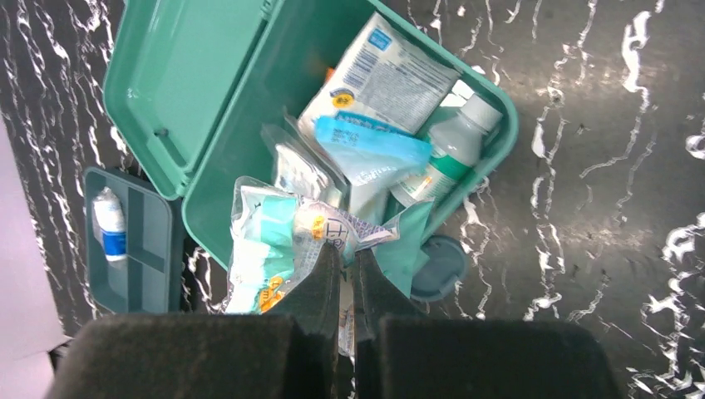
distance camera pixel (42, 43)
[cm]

48.6 centimeters.

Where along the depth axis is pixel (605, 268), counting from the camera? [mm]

291 millimeters.

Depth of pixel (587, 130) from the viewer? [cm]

27.3 centimeters.

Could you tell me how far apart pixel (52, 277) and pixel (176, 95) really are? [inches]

20.3 inches.

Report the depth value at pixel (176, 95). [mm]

331 millimeters.

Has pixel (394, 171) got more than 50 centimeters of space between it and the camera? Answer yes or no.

No.

